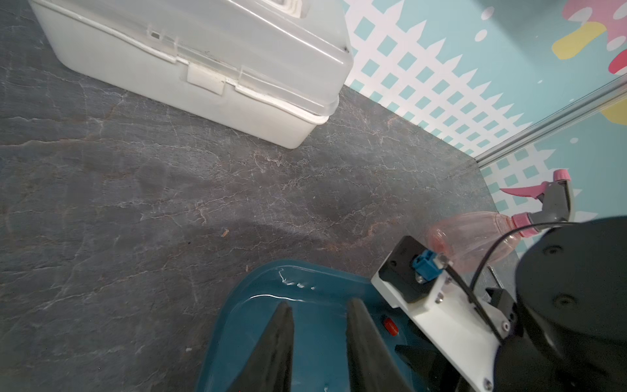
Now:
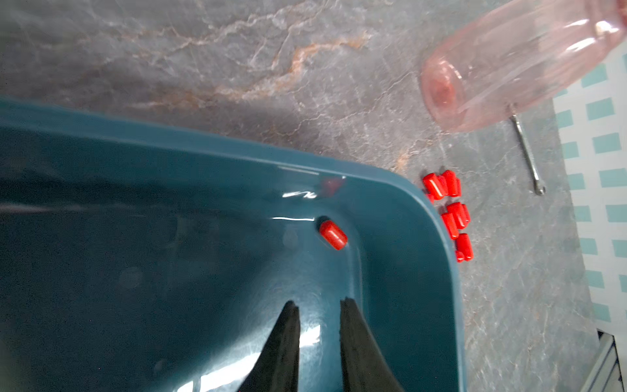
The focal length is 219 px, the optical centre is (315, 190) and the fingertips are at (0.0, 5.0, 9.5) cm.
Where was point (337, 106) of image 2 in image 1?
[386, 252]
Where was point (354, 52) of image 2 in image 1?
[392, 225]
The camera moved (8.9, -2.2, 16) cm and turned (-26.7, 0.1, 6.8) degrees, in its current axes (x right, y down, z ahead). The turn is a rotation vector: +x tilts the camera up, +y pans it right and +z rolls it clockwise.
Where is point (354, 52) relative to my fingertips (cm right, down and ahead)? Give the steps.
Match in image 1: (392, 225)
Lens distortion: small, but non-square pixels can throw off triangulation
Estimated depth ≈ 17.5 cm
Right of the camera ≈ 3.1 cm
Down from the camera ≈ -10.3 cm
From the fingertips = (right, down, depth) - fingertips = (3.1, -10.3, 17.5) - (0.0, 5.0, 9.5) = (3.1, -15.3, 8.0) cm
Between the fingers? no
